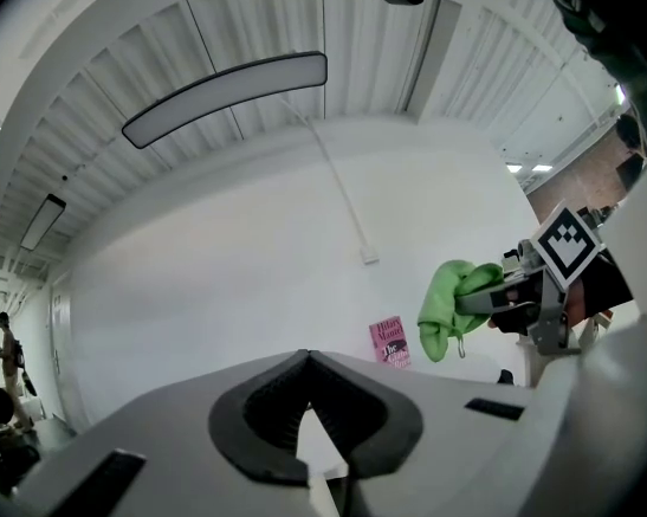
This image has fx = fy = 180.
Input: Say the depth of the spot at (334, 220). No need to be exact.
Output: about 103 cm
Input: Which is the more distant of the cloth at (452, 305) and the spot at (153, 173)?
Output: the spot at (153, 173)
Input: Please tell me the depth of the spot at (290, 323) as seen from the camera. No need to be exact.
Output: about 85 cm
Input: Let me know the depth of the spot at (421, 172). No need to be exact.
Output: about 119 cm
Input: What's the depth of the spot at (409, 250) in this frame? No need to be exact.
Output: about 100 cm
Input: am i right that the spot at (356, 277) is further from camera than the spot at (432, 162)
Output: no
